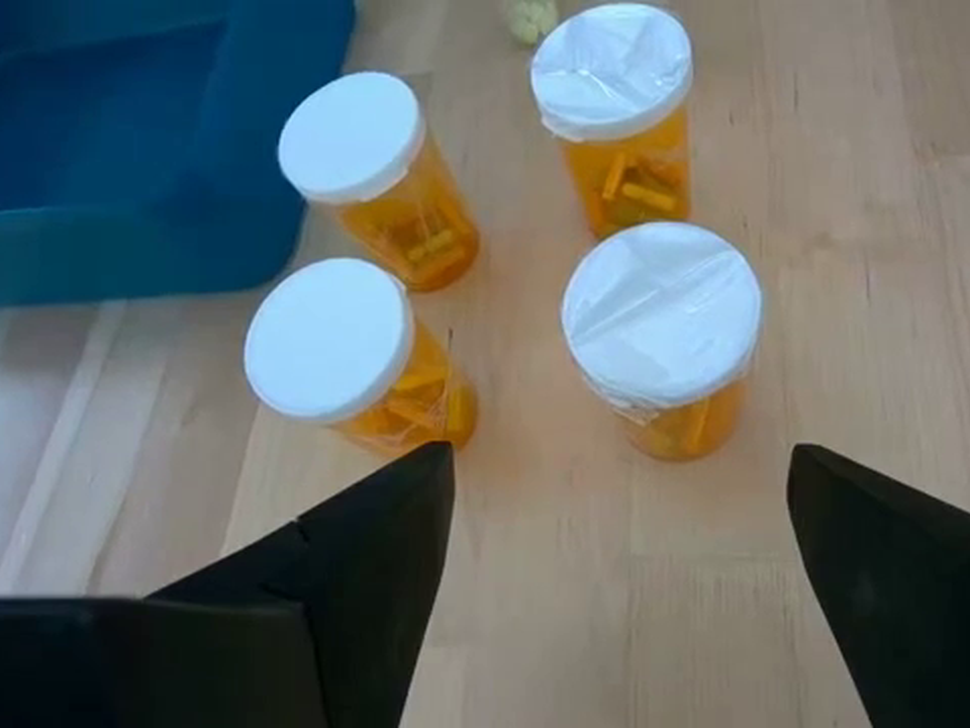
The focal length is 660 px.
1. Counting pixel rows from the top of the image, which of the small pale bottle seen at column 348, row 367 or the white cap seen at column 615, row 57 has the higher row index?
the small pale bottle
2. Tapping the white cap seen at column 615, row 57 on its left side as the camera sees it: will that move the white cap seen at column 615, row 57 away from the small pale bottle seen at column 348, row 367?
yes
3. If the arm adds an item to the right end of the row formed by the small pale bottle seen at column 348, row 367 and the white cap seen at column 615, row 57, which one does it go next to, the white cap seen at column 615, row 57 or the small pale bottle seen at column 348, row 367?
the white cap
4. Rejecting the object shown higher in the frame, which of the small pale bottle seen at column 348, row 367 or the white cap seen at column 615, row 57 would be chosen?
the small pale bottle
